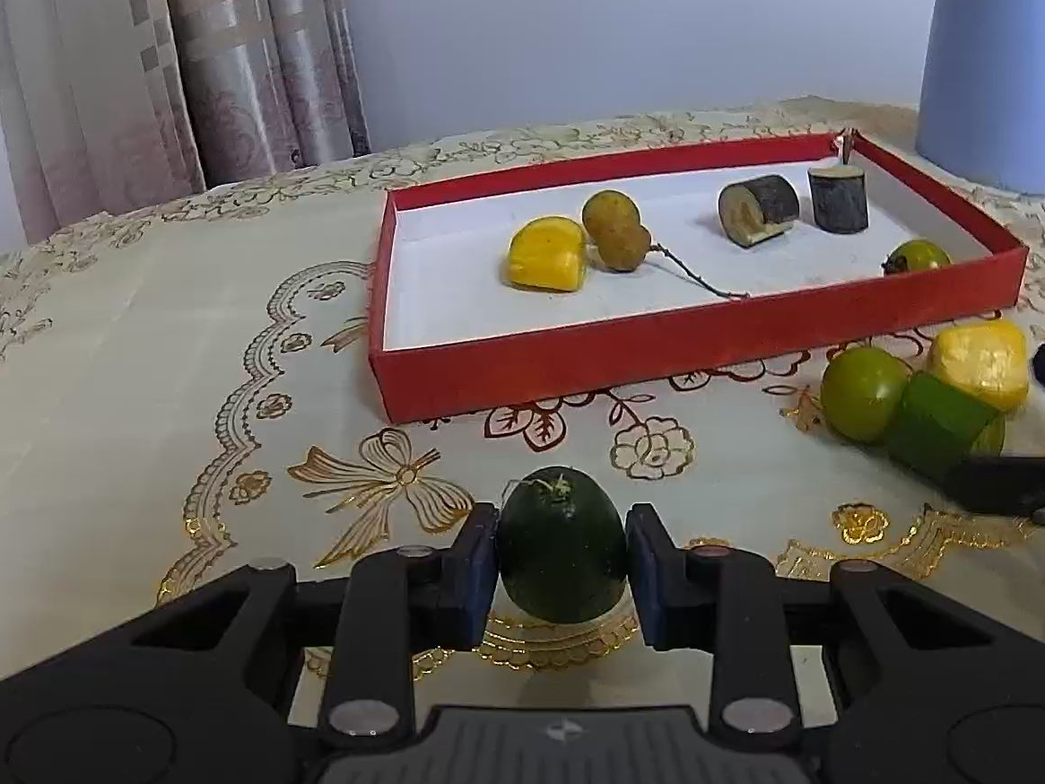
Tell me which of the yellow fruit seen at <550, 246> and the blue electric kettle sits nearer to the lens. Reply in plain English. The yellow fruit, by the look of it.
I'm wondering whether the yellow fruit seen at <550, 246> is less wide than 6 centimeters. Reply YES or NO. YES
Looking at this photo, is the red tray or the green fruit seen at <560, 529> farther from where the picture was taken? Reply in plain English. The more distant is the red tray.
